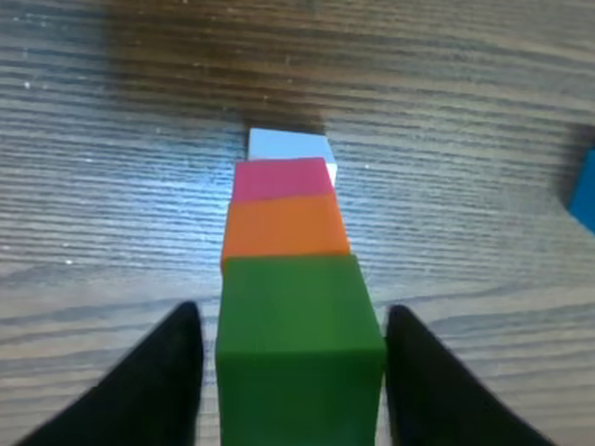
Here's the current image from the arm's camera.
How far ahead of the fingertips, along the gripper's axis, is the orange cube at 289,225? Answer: 18 millimetres
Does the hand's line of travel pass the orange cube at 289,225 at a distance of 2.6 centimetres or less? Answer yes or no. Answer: Yes
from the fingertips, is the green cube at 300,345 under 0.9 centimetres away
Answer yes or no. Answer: No
